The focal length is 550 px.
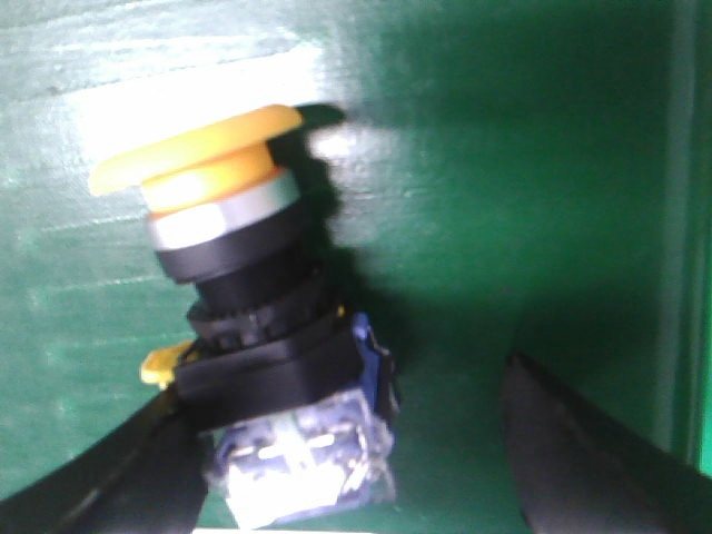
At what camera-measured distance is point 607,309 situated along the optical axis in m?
0.118

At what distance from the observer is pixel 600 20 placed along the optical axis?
0.103m

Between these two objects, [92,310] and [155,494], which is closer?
[155,494]

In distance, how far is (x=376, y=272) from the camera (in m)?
0.122

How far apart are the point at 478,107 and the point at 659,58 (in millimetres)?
34

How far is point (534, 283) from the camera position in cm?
11.8

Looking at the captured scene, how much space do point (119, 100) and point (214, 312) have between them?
55mm

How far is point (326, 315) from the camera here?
9.6cm

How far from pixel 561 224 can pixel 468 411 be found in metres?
0.048

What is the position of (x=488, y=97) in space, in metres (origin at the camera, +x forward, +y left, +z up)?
(0.109, -0.027, 0.031)

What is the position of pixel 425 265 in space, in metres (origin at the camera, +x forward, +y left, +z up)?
(0.120, -0.016, -0.002)

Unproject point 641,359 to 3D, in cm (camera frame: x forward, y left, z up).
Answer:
(12.0, -6.3, -2.3)

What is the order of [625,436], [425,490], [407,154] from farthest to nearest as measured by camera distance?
1. [425,490]
2. [407,154]
3. [625,436]

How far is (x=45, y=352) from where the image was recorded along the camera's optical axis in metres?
0.137

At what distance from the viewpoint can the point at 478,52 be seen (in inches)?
4.22

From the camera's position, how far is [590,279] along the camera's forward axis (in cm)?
11.7

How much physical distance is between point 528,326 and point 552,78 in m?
0.052

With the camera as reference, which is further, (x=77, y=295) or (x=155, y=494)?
(x=77, y=295)

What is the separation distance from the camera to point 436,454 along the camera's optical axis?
13.2 cm

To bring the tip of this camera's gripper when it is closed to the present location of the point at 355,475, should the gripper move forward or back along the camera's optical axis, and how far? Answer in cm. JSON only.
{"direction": "back", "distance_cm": 1.8}

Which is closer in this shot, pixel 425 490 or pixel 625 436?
pixel 625 436

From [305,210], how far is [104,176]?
3.3 centimetres

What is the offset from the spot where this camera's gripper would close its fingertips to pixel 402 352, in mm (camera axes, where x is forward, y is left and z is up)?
(10, -8, 9)

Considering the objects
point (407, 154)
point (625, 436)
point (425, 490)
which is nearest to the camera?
point (625, 436)

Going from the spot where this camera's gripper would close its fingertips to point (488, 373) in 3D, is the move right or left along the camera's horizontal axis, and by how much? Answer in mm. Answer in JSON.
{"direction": "right", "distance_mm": 28}

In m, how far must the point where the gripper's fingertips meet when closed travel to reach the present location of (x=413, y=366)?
0.016

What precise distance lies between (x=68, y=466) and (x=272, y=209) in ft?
0.156
